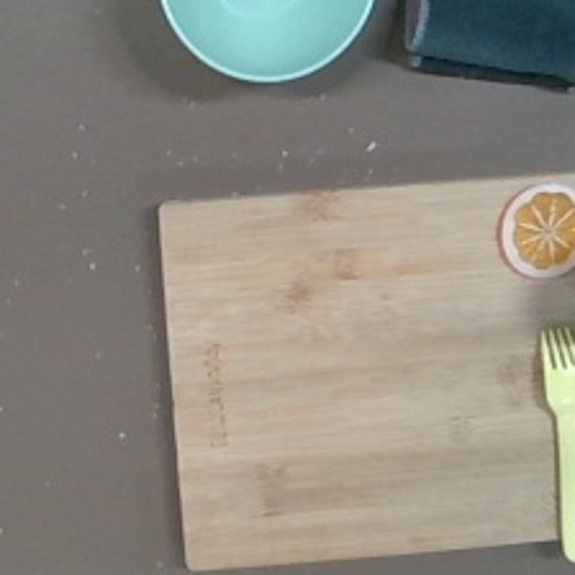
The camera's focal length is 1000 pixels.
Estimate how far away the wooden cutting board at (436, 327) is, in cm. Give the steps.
Real size ≈ 23.8 cm
Edge pixels: (426, 183), (453, 549)
Size in the image = sqrt((453 - 426)^2 + (549 - 183)^2) = 367 px
Distance = focal length * real size / size in the image = 1000 * 23.8 / 367 = 64.9 cm
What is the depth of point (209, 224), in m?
0.595
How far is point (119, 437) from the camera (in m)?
0.636
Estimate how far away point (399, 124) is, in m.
0.601
